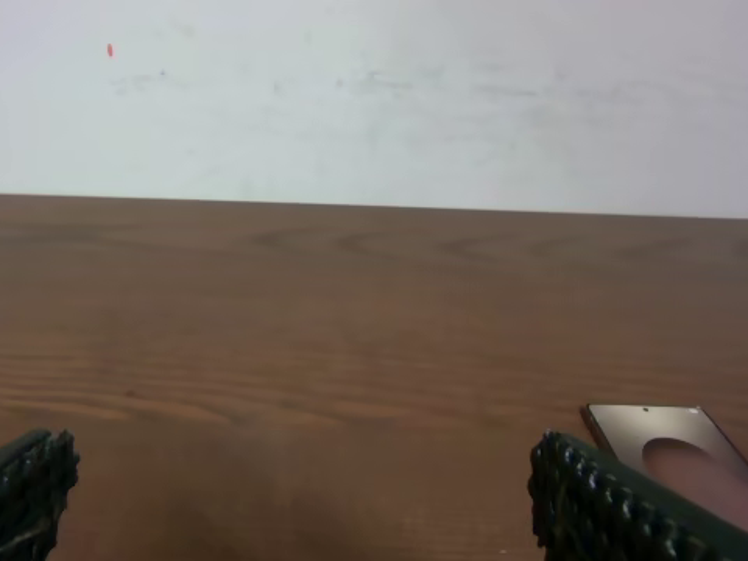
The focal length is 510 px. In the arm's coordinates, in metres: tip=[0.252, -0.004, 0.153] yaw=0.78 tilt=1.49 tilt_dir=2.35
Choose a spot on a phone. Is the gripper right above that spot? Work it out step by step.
Phone: pixel (667, 441)
Going straight down, the gripper lands: below the picture
Error right in the picture ≈ 0.239 m
Error up in the picture ≈ 0.158 m
Picture right, in the arm's axes = (cos(yaw), sin(yaw)) = (cos(0.78), sin(0.78)) = (0.711, 0.703)
Picture up, in the arm's axes = (-sin(yaw), cos(yaw)) = (-0.703, 0.711)
Move = error right · picture right + error up · picture up = 0.239 · (0.711, 0.703) + 0.158 · (-0.703, 0.711) = (0.059, 0.280) m
Goal = tip + move = (0.252, -0.004) + (0.059, 0.280) = (0.311, 0.276) m
Length of the move = √(0.059² + 0.280²) = 0.286 m
Lined up (within 0.02 m)? 0.286 ≥ 0.02, so no
